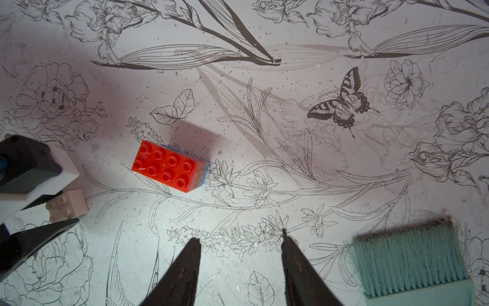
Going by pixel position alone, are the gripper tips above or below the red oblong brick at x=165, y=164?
The gripper tips appear below the red oblong brick at x=165, y=164 in the frame.
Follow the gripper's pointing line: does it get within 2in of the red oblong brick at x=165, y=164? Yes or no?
no
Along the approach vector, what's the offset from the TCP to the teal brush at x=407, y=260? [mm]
67mm or so.
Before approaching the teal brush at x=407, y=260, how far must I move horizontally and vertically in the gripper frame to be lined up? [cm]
Go 19.8cm to the right and 11.4cm down.
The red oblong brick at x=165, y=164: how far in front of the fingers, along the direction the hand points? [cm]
Something like 8.9cm.
